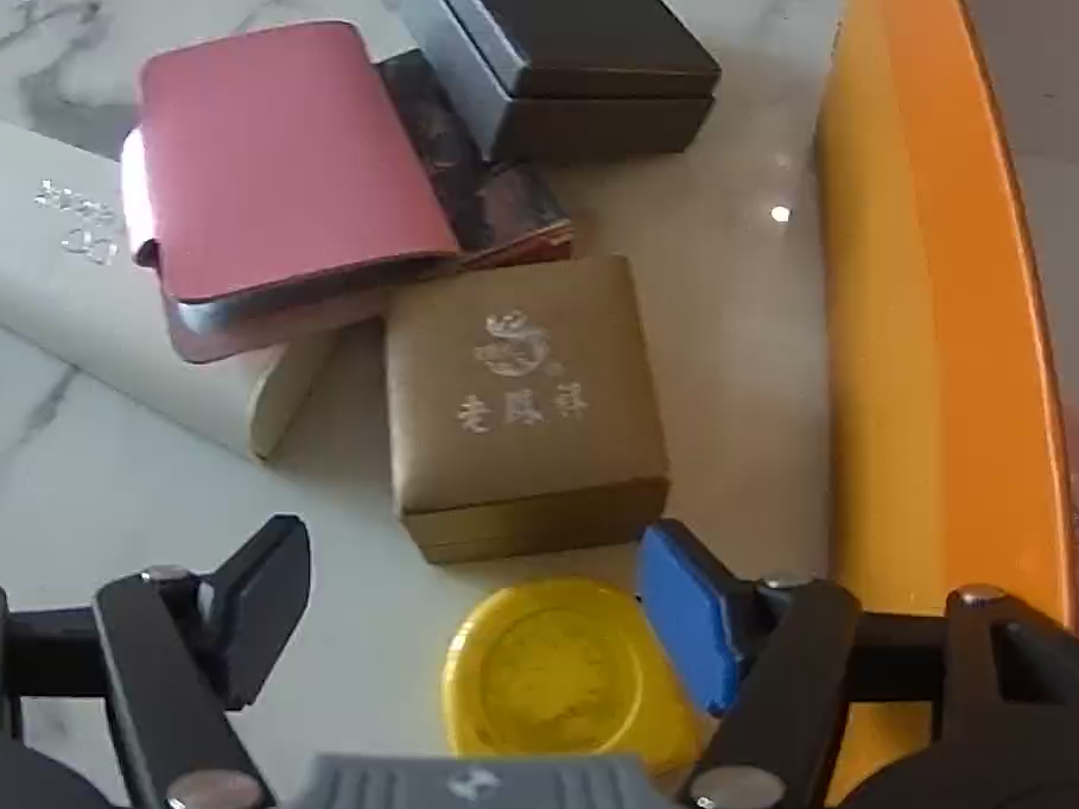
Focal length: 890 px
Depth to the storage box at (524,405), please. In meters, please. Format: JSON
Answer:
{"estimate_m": 0.184}
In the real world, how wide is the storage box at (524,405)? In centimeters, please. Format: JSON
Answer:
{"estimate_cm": 5.6}
